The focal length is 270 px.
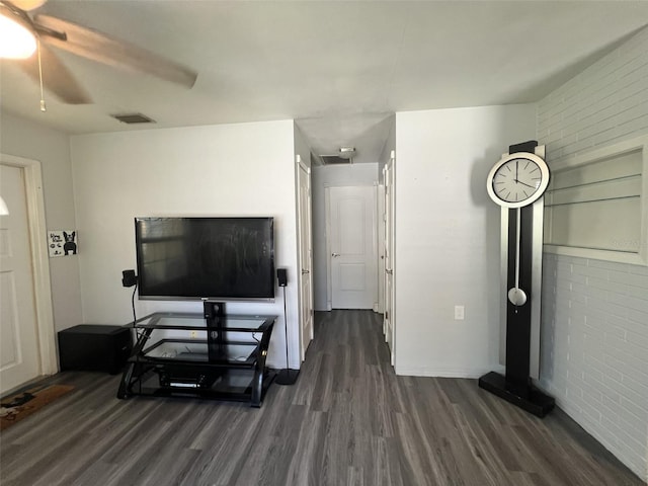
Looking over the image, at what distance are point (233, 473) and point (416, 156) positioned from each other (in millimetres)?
2653

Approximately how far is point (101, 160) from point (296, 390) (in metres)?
3.02

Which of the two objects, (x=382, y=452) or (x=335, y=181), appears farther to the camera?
(x=335, y=181)

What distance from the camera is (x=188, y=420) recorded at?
199 centimetres

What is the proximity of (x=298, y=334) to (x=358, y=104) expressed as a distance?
85.6 inches

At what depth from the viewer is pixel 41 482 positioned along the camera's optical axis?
151 centimetres

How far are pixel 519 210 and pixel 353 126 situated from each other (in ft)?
5.43

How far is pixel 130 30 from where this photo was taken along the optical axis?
4.41 feet

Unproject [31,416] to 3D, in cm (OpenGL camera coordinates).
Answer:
(-223, -132, -204)

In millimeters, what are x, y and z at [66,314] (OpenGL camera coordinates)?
(-2674, -741, -2781)

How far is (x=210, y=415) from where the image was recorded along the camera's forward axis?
2043 mm

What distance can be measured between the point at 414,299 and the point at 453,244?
605mm

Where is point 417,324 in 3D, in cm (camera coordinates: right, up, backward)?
(87, -76, -249)

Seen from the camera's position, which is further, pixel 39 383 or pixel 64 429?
pixel 39 383

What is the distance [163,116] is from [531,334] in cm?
355

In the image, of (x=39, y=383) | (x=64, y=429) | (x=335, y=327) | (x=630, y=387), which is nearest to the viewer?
(x=630, y=387)

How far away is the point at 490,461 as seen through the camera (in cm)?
160

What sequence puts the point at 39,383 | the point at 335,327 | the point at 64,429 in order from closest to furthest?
the point at 64,429
the point at 39,383
the point at 335,327

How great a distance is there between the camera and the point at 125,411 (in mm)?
2098

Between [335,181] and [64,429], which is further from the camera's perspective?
[335,181]

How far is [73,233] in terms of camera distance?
9.29 ft

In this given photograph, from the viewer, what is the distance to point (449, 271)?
2.42 metres

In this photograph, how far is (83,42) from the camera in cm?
117
